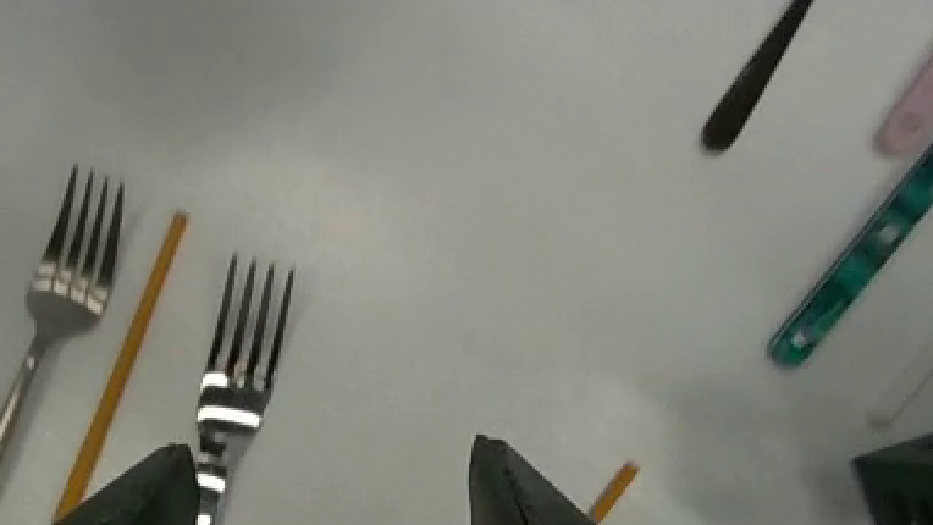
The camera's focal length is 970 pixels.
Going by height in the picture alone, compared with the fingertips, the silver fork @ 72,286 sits higher.
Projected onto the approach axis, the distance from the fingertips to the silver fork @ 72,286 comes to 6 in.
